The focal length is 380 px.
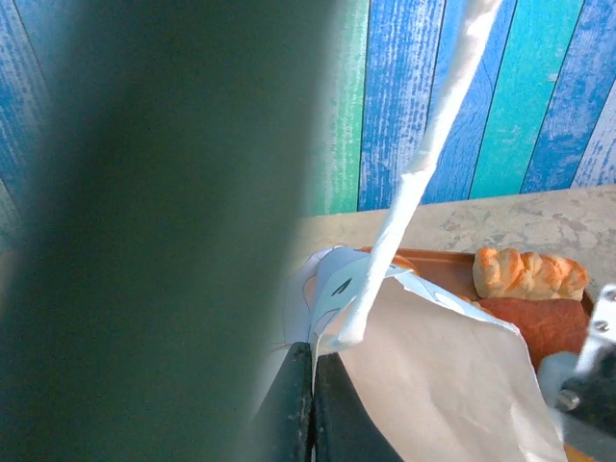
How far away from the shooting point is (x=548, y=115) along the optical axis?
0.56 meters

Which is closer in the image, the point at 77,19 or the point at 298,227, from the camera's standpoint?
the point at 77,19

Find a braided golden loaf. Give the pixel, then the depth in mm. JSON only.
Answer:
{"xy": [527, 273], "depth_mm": 397}

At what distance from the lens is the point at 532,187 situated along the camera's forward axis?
2.070ft

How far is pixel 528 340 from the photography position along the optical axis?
33.7cm

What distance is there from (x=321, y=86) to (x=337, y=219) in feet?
0.62

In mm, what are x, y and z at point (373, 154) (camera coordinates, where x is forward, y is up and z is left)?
(550, 113, -94)

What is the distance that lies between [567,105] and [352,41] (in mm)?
350

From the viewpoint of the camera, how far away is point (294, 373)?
0.07 metres

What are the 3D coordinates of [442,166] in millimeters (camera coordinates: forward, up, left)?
(580, 100, -205)

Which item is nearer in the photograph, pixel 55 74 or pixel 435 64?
pixel 55 74

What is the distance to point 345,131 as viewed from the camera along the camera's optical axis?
523mm

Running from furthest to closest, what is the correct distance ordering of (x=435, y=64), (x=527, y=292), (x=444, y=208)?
(x=444, y=208) → (x=435, y=64) → (x=527, y=292)

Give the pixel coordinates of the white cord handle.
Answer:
(432, 144)

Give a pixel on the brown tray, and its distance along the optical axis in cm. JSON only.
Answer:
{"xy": [438, 268], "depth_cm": 46.5}

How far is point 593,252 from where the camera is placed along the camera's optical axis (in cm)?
49.1

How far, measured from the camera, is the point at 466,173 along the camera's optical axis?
0.59 meters

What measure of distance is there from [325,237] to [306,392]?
18.04 inches

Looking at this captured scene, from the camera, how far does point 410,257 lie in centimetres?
48.1

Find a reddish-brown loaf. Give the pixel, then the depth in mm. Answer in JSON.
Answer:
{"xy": [539, 322], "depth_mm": 341}
